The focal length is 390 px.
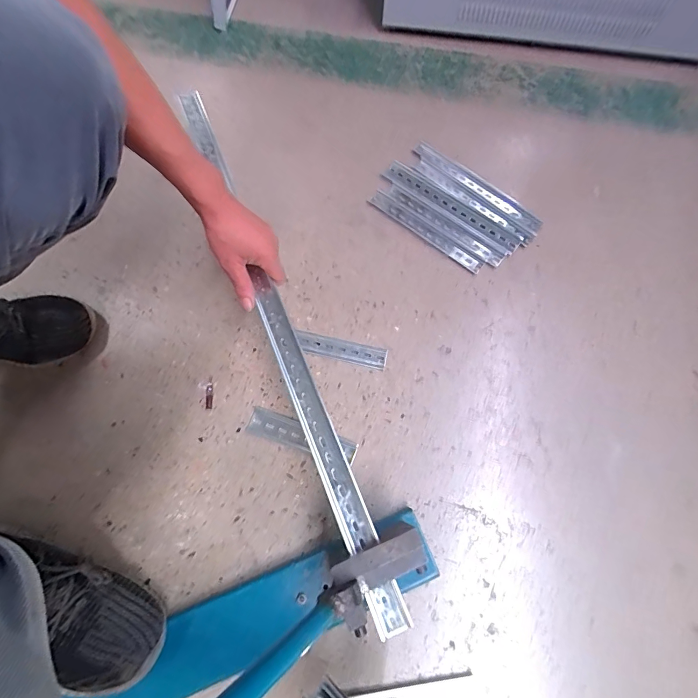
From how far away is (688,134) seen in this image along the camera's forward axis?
0.76m

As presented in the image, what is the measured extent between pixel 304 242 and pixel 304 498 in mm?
409

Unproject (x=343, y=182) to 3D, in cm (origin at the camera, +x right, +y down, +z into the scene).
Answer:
(-0.9, -30.2, 69.8)

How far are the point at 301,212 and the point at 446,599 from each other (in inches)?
24.50

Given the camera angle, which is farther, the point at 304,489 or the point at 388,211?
the point at 388,211

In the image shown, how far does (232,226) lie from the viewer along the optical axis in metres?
0.48

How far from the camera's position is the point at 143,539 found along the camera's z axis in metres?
0.50

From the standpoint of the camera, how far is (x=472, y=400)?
1.874ft

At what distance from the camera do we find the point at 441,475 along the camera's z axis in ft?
1.77

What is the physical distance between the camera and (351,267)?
647 millimetres

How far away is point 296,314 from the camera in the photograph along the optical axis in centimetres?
60.8

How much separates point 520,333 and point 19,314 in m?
0.74

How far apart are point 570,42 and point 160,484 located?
3.747ft

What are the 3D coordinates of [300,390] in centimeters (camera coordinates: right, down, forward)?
(-6.1, 5.2, 48.9)

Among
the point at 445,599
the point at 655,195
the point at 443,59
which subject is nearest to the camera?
the point at 445,599

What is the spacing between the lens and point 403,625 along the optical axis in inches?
15.92

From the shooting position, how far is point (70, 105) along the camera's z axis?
0.26 meters

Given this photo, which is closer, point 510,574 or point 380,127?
point 510,574

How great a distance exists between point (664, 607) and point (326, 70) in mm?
1055

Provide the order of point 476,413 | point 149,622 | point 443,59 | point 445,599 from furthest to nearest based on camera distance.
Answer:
point 443,59 > point 476,413 > point 445,599 > point 149,622

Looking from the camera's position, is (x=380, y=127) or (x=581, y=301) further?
(x=380, y=127)

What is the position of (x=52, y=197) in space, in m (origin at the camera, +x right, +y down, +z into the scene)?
(-0.220, -0.112, 0.286)

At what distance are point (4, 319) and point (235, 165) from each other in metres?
0.43
